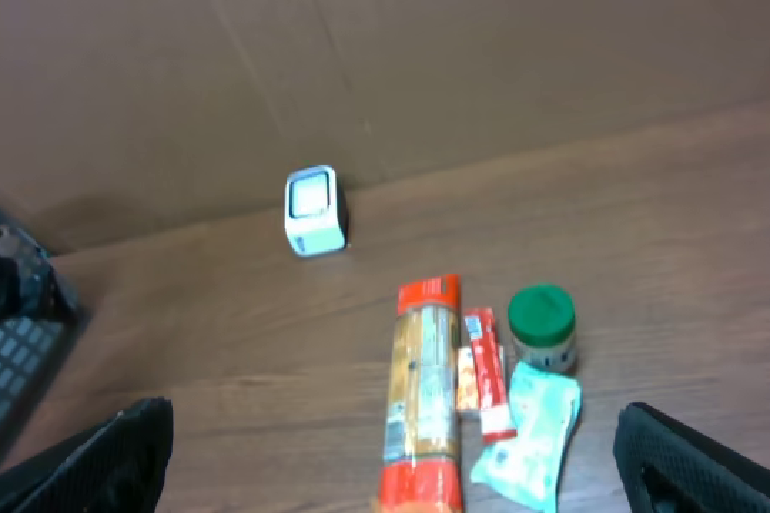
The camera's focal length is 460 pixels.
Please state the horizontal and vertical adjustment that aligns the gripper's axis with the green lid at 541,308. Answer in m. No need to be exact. 0.14 to the right; 0.17 down
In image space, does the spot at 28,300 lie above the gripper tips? yes
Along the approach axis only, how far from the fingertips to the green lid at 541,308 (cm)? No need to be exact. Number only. 33
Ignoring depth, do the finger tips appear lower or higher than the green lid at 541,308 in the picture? lower
